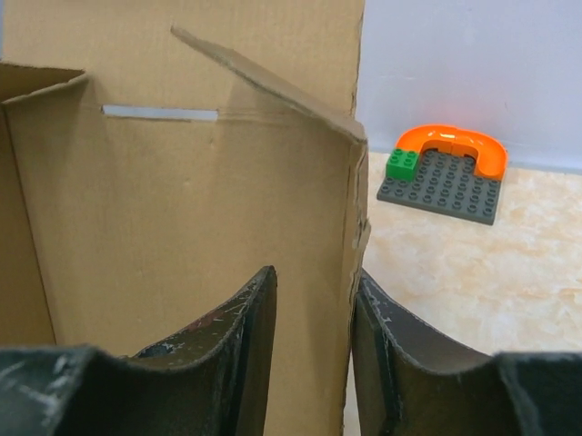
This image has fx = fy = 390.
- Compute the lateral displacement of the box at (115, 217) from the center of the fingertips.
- left: 10.2 cm
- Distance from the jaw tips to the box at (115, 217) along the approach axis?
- approx. 5.0 cm
